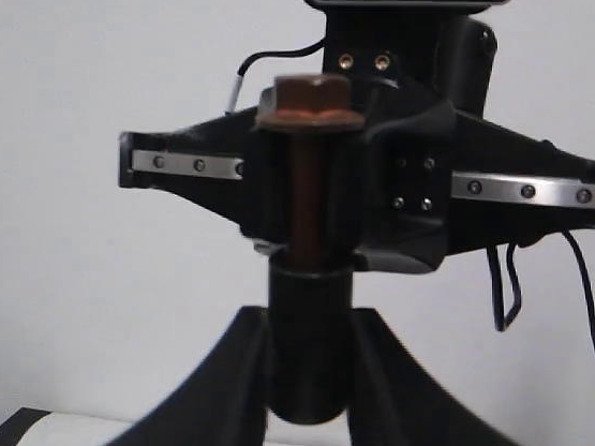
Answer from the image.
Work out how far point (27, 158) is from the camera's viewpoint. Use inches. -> about 25in
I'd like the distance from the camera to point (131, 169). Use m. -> about 0.18m
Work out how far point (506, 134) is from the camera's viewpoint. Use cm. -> about 16cm
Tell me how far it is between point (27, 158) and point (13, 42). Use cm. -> about 13cm
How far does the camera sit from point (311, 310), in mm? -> about 99mm
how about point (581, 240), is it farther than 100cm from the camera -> no
